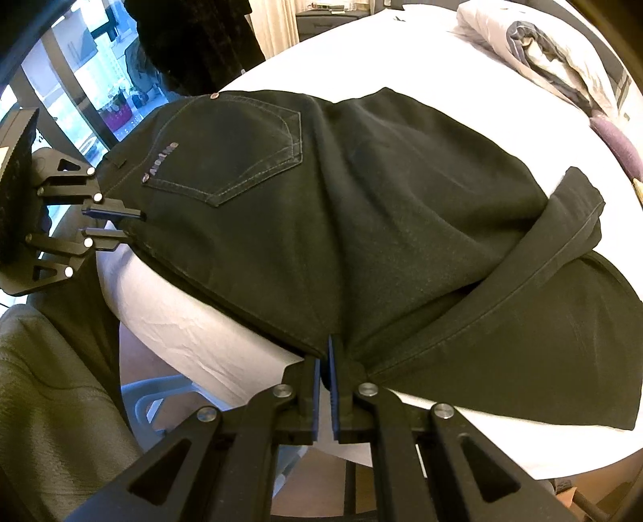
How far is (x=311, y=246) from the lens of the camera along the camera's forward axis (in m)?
0.131

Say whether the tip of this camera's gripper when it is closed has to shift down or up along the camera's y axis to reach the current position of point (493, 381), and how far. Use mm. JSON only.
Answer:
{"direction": "down", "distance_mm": 22}

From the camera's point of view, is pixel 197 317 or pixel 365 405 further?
pixel 197 317

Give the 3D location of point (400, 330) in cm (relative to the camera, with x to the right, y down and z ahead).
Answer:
(3.8, 2.6, 11.3)

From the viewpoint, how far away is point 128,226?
143mm

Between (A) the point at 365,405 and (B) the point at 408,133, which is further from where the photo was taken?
(B) the point at 408,133

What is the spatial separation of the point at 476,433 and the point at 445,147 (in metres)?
0.186

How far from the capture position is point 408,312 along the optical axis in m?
0.113

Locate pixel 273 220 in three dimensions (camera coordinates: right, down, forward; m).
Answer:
(-0.027, -0.032, 0.136)

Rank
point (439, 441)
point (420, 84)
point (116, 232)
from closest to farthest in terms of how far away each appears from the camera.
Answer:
point (439, 441), point (116, 232), point (420, 84)

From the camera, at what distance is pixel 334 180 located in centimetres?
14.0

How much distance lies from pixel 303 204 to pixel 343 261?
4.2cm

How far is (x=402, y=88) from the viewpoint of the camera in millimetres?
268

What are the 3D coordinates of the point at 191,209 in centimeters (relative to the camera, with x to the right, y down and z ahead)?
(-8.9, -4.6, 14.6)

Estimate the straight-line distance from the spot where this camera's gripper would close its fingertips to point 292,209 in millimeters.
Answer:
78

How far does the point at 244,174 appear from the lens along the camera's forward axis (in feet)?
0.490

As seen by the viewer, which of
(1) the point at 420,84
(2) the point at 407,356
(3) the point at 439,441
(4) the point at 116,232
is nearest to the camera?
(3) the point at 439,441

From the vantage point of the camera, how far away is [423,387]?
0.109 meters

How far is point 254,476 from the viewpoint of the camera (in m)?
0.041

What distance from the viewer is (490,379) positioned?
105mm

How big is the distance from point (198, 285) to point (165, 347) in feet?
0.175

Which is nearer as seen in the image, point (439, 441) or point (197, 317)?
point (439, 441)

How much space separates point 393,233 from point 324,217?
0.130 feet

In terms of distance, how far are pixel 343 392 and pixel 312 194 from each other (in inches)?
4.34

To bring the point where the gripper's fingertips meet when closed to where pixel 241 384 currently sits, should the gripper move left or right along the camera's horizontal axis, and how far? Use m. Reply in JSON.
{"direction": "left", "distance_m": 0.046}

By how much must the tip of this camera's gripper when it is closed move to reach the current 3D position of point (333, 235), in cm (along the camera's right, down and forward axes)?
(0.5, -5.9, 0.3)

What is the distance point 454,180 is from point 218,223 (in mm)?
156
